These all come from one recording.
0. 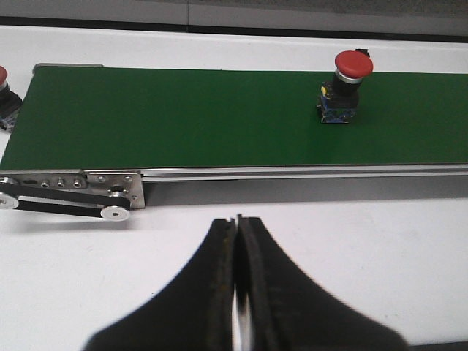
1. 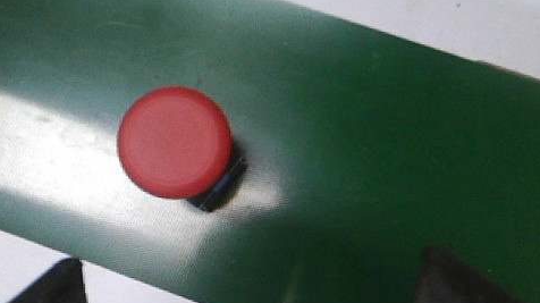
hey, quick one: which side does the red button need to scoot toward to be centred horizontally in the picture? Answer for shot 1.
right
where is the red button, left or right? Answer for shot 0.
right
